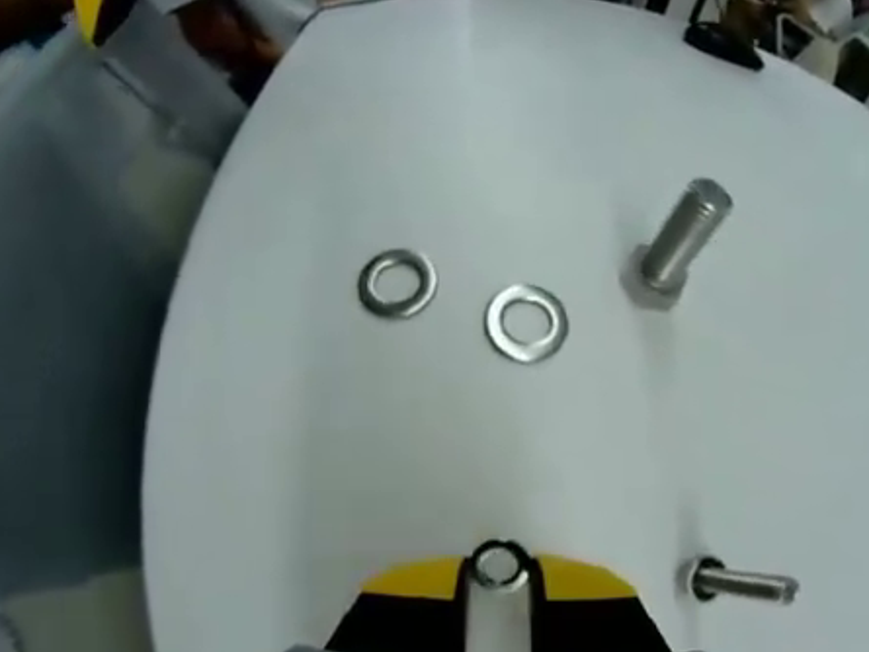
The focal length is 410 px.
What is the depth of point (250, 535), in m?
0.138
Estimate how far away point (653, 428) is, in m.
0.162
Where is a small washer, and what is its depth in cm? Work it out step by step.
Location: (526, 352)
Edges: (497, 294), (555, 352)
Span in pixels = √((555 - 497)² + (352 - 294)²) = 82 px
Actual span ≈ 3.5 cm
Distance = focal length × actual span / span in pixels = 410 × 3.5 / 82 = 17.5 cm
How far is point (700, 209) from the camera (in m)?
0.129
